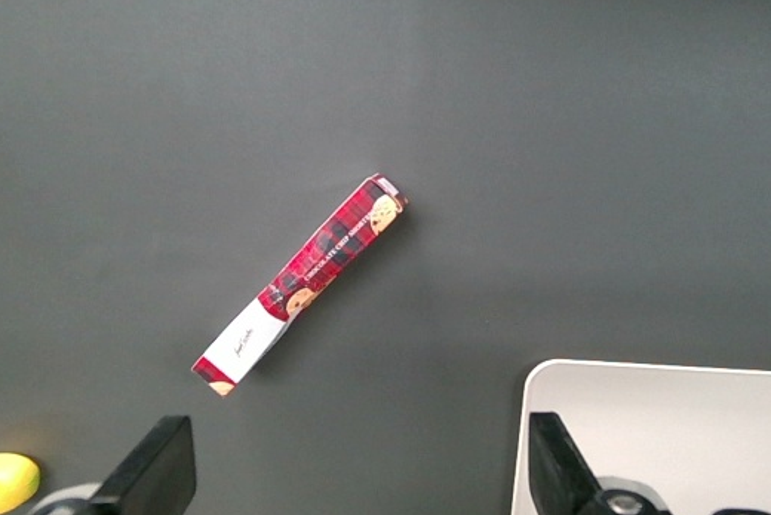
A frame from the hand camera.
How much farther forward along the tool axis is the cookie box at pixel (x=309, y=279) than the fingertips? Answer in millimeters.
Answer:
321
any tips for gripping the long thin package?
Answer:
grip gently across its narrow width
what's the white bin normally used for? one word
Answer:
storage
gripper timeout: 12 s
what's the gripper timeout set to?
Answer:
12 s
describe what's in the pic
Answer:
A slim plaid-patterned cookie box lies on a dark grey surface, with a white bin at lower right, part of a yellow object at lower left and black gripper fingers at the bottom edge.
